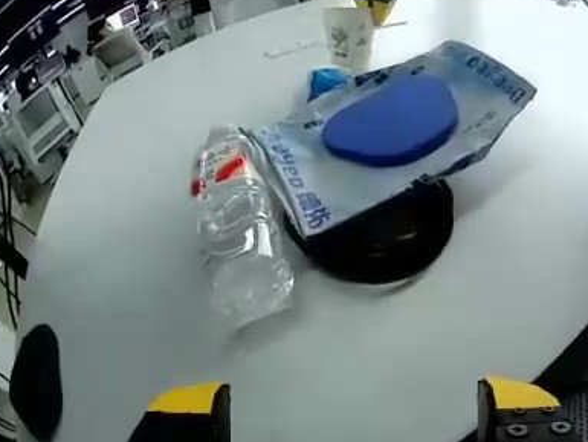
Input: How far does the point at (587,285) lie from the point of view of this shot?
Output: 13.2 centimetres.
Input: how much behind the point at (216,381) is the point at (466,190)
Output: 4.3 centimetres.
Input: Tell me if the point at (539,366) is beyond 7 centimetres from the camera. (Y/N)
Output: Y.
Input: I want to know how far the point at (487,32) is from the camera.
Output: 45.3 centimetres.
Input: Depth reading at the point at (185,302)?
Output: 21.2 centimetres.
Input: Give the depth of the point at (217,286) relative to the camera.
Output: 18.0 centimetres.
